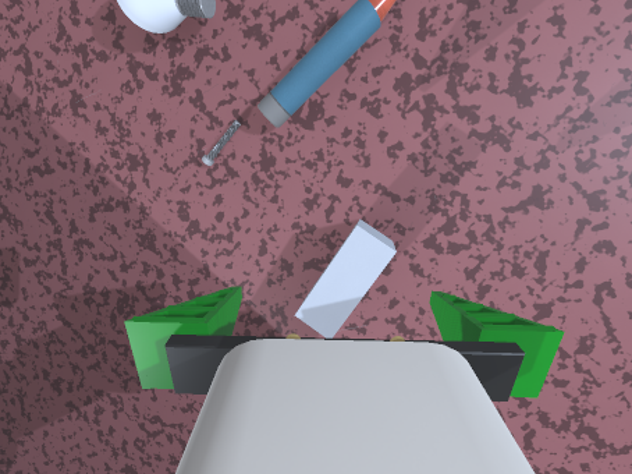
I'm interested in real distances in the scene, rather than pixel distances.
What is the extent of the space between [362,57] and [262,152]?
0.282 ft

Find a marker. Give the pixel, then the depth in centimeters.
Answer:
(333,49), 16.2 centimeters

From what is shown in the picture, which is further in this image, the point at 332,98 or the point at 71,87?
the point at 71,87

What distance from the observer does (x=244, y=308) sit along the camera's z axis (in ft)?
0.720

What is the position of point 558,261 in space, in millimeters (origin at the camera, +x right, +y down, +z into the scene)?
(144, 14, 174)

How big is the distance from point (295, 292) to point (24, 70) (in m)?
0.269

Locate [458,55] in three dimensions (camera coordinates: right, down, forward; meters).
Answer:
(0.082, -0.105, 0.167)

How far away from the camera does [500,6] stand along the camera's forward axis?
15.9 centimetres

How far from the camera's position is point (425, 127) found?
6.93 inches

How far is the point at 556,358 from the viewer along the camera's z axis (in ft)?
0.599

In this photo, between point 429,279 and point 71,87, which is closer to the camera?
point 429,279

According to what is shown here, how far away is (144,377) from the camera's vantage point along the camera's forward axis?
0.361 ft

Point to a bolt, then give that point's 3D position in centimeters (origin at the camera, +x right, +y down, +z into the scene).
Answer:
(220, 144), at (-6.4, -6.3, 19.7)

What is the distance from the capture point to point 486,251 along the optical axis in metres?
0.180

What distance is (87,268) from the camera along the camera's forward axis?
24.2 centimetres

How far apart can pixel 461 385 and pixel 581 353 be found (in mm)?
164

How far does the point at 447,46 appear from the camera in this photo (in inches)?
6.57

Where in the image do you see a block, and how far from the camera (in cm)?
(345, 279), 16.5 cm

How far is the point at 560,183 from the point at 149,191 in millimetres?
270
